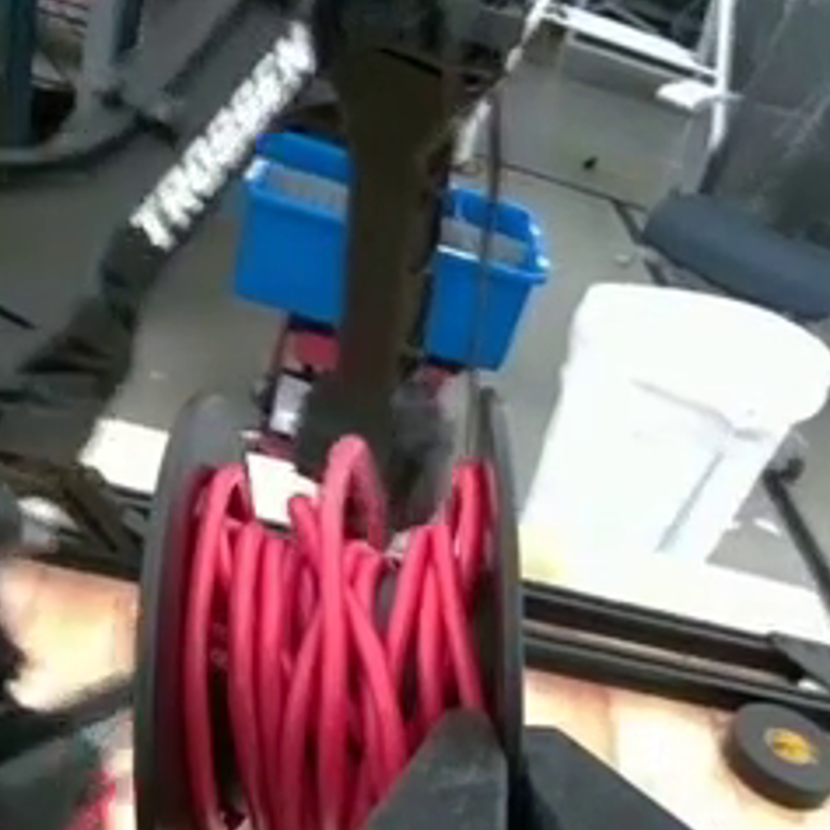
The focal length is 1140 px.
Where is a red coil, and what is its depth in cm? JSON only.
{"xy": [344, 674], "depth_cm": 11.3}
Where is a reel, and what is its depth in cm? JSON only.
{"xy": [204, 828], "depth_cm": 11.7}
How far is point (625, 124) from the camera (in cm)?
499.6
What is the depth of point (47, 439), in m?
0.33
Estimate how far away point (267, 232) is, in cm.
201.8
